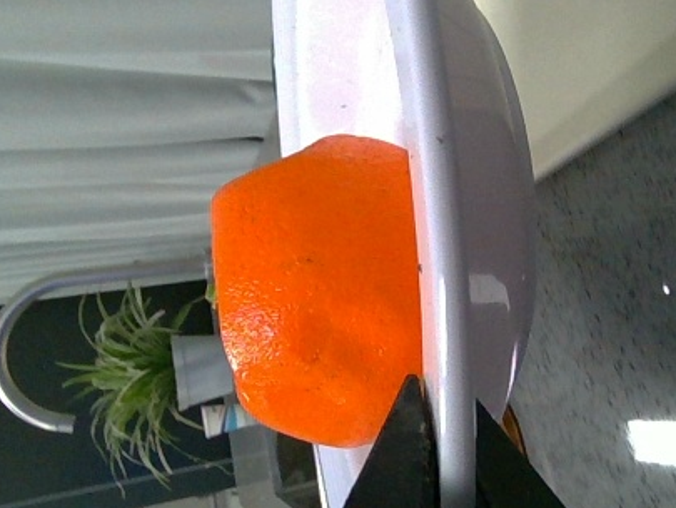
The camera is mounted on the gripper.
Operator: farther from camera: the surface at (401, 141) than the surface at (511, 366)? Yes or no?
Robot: yes
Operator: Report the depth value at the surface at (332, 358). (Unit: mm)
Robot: 126
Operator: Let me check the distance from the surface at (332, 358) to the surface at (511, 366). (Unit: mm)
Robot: 33
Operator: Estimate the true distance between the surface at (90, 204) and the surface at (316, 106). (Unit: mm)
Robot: 958
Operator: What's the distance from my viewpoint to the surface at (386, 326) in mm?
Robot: 124
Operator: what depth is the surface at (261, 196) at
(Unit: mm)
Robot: 137
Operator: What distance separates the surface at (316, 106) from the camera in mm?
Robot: 236
